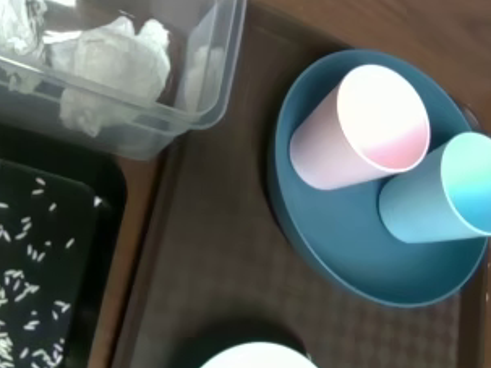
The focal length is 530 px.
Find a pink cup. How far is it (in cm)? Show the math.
Position in the image: (358, 141)
Edge pixels: (291, 141), (423, 108)
Span in the image = sqrt((423 - 291)**2 + (141 - 108)**2) = 136 px
Real span ~ 9.4 cm
Distance = focal length * real span / span in the image = 530 * 9.4 / 136 = 36.6 cm
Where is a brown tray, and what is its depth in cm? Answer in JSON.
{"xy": [229, 289], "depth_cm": 37.8}
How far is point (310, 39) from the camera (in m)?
0.458
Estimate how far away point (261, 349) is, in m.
0.328
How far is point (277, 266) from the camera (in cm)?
39.7
